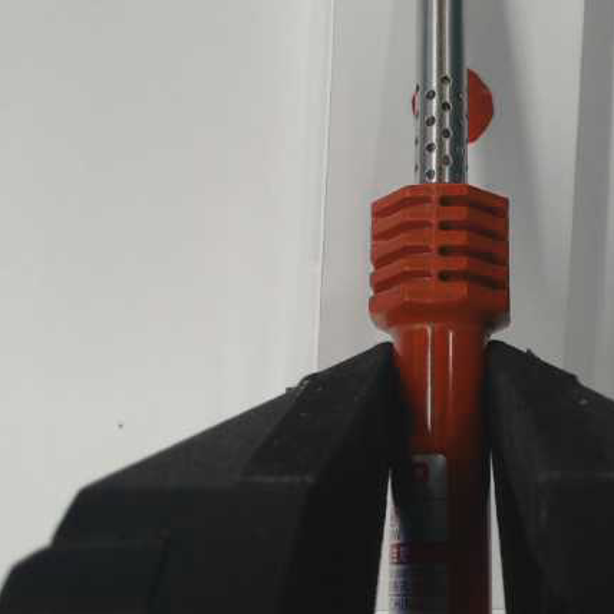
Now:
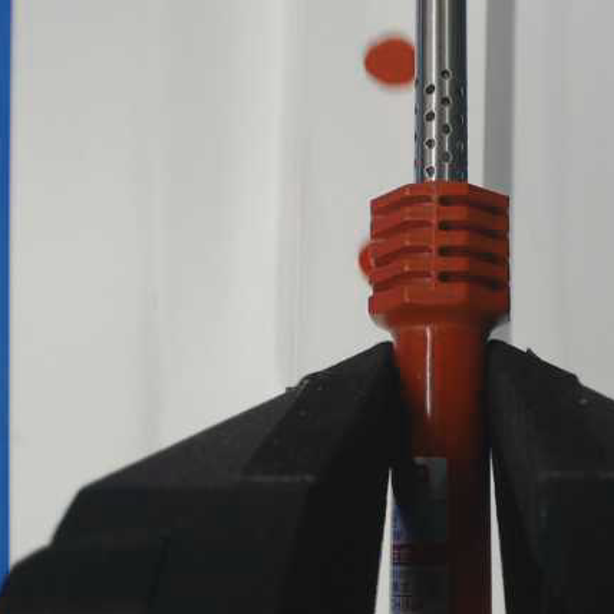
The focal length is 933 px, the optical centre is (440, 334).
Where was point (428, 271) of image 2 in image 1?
moved
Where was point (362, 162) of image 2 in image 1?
hidden
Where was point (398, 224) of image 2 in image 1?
on the gripper
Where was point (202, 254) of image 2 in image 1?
[187, 363]
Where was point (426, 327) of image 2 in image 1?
moved
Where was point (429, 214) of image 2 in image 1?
moved
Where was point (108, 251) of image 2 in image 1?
[58, 359]
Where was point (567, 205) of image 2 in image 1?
out of view
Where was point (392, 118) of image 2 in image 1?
hidden
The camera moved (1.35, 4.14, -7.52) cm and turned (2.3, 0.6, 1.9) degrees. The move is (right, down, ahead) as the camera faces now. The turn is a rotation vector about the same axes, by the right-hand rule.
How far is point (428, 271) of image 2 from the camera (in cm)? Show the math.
In image 1: it moved, so can't triangulate
Estimated depth ≈ 15.1 cm
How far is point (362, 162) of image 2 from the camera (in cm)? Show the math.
In image 1: hidden, so can't triangulate
Estimated depth ≈ 28.7 cm
